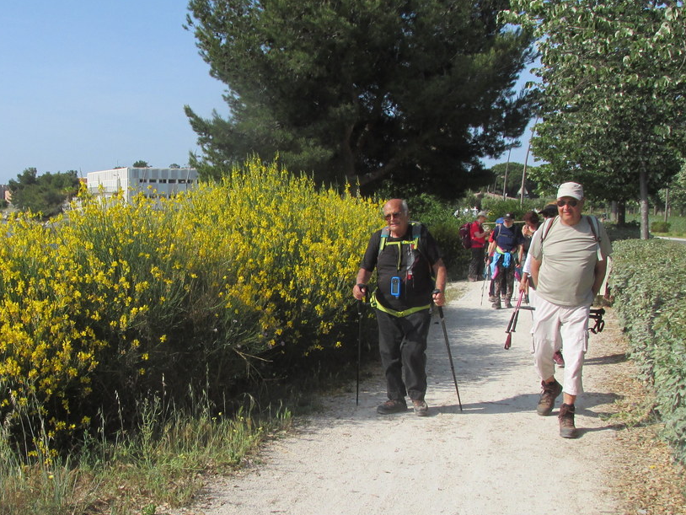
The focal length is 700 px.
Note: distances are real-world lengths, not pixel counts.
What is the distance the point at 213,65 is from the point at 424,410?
1497cm

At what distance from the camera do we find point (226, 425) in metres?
5.05

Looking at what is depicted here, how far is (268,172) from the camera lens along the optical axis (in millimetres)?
9274

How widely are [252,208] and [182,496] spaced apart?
4146mm

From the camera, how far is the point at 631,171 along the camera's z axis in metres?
20.5

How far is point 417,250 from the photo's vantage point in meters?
5.68

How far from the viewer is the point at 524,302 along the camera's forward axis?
11.4 m

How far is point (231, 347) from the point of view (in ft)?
17.9

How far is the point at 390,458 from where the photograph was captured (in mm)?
4686

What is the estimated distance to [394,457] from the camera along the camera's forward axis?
4706 mm

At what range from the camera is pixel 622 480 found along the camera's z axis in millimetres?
4326

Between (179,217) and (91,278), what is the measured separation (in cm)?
150

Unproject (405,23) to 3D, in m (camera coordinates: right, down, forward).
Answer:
(1.63, -6.09, 18.05)

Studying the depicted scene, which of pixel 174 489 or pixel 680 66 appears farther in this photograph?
pixel 680 66

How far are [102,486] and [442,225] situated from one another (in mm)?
16866

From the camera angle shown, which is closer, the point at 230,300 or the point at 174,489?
the point at 174,489

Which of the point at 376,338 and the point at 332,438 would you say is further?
the point at 376,338

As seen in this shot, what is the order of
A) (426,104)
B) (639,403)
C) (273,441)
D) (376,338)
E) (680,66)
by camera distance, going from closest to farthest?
(273,441) < (639,403) < (376,338) < (680,66) < (426,104)

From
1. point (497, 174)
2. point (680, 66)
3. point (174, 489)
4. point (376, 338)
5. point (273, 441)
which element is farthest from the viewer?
point (497, 174)

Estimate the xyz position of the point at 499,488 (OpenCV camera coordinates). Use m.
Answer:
(0.92, 1.36, 4.19)

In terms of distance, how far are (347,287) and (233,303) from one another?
1.67 meters

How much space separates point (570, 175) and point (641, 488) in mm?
21580

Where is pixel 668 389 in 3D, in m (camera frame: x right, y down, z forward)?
(1.98, 0.80, 4.35)
